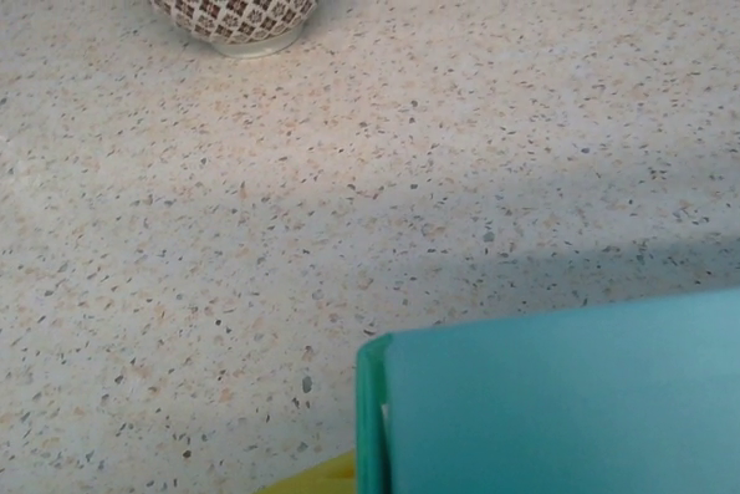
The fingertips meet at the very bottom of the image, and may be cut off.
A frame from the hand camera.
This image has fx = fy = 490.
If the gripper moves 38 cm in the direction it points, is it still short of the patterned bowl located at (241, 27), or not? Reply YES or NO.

NO

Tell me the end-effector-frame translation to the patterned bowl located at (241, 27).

Move 8 cm left, 8 cm up and 18 cm forward.

